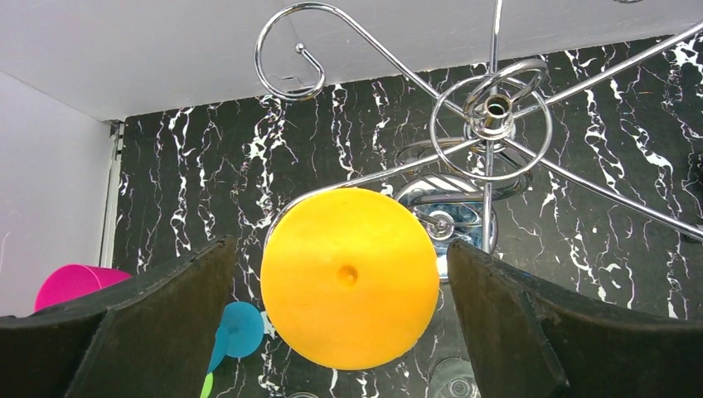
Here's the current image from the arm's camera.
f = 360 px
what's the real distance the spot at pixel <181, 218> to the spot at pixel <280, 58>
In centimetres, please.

28.4 centimetres

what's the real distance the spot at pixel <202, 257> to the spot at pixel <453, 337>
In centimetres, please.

40.8 centimetres

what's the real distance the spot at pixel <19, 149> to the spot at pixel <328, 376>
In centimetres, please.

53.4 centimetres

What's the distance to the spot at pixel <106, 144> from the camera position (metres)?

0.649 metres

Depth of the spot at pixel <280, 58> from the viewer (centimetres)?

50.0 centimetres

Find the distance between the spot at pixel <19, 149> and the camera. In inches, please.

19.7 inches

